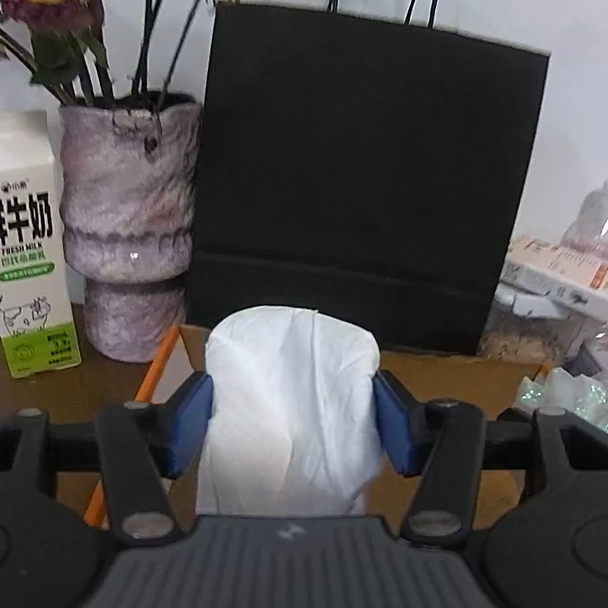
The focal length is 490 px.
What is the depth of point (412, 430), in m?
0.105
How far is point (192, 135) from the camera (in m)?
0.381
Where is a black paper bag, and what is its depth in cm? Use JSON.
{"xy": [363, 160], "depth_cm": 35.6}
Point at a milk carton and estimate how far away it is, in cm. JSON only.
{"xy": [16, 192], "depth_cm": 34.0}
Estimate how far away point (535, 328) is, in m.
0.415
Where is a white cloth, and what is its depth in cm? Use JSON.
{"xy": [290, 442], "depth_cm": 12.4}
